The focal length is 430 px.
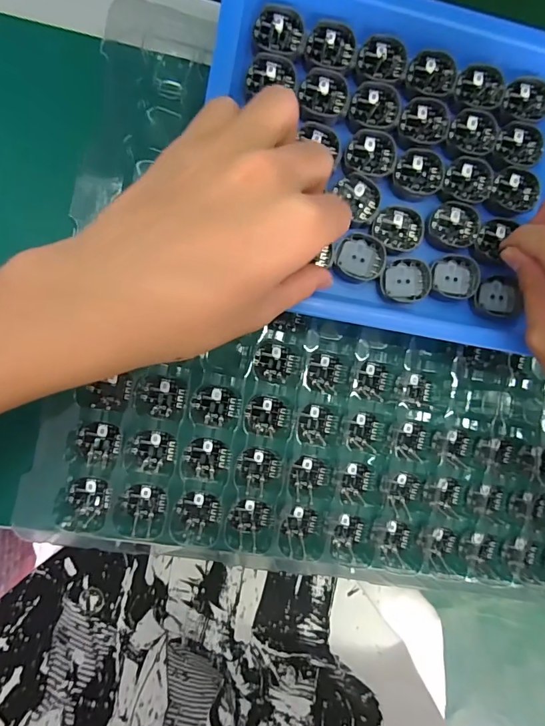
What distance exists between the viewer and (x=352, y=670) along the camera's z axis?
313 mm

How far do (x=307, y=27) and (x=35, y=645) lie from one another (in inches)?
14.28

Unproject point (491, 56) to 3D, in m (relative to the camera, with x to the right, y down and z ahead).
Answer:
(0.126, -0.177, 0.250)

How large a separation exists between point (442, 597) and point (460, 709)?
0.864ft

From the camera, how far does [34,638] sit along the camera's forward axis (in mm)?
231

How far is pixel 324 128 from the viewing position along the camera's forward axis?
0.238 meters

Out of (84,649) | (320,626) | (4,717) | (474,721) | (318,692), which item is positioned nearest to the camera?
(4,717)

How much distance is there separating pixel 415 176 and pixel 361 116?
0.045 metres

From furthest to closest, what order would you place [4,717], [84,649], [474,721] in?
1. [474,721]
2. [84,649]
3. [4,717]

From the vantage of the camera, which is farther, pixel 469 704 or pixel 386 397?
pixel 469 704

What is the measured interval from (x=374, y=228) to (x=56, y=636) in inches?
11.51

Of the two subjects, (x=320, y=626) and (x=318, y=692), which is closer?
(x=318, y=692)

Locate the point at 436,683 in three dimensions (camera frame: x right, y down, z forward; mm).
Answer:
(139, 271, 365)

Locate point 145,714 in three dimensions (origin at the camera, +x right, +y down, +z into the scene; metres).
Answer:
(-0.072, 0.200, 0.246)

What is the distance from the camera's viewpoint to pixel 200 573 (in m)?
0.335

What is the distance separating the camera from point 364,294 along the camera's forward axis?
251 mm

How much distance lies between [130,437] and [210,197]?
0.545ft

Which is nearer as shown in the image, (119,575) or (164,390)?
(164,390)

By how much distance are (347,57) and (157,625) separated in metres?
0.371

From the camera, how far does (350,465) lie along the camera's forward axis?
10.85 inches

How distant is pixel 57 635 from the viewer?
0.245 m

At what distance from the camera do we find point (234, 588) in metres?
0.334

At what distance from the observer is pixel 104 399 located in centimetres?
25.7
